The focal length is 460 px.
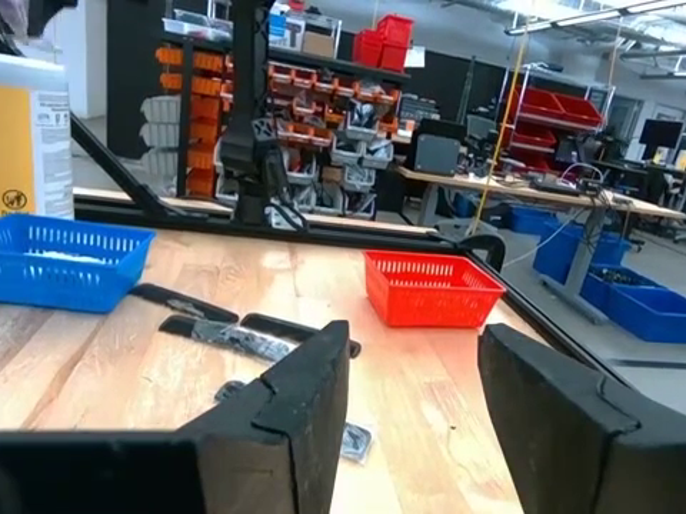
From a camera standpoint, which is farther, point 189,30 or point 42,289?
point 189,30

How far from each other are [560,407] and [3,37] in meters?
0.773

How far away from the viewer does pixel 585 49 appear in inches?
185.80

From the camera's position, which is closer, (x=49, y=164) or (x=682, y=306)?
(x=49, y=164)

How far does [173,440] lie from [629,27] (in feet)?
19.262

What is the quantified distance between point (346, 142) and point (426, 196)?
26.51 inches

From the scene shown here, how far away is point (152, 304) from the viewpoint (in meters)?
0.495

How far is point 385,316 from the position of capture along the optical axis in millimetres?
530

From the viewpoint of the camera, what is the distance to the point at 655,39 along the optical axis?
4.480m

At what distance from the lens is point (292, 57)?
2298 millimetres

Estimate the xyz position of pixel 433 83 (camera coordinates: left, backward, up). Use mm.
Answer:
(-882, -4453, 1678)

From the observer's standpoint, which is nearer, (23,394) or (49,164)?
(23,394)

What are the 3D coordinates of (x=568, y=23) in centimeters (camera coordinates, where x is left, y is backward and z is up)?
(-229.0, -458.7, 237.6)

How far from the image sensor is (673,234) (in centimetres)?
536.5

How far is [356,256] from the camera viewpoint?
748 millimetres

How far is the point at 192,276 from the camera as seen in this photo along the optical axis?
57.9 centimetres

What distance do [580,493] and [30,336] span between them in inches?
18.09
